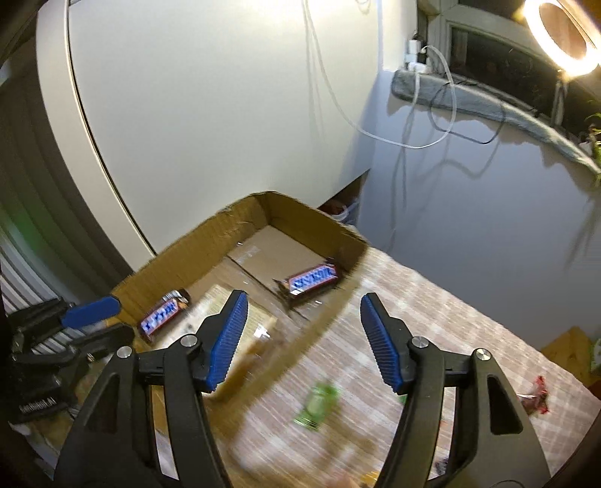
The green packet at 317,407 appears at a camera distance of 166 millimeters.
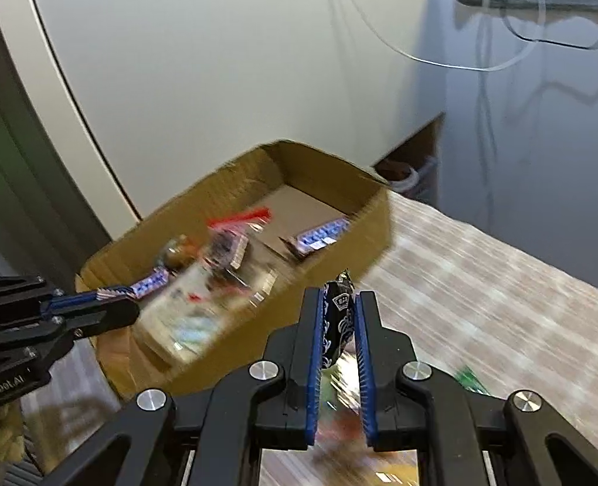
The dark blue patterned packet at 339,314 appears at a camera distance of 128 millimeters.
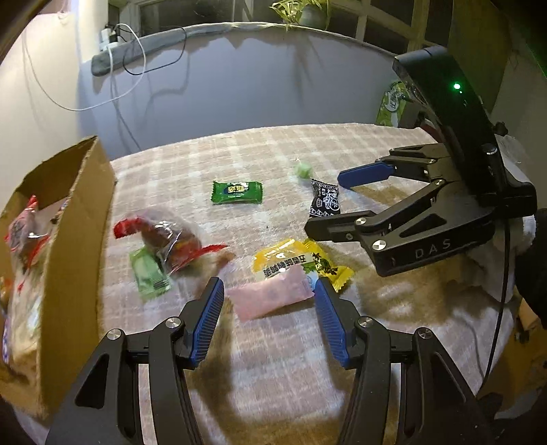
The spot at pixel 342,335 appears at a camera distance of 71 millimeters.
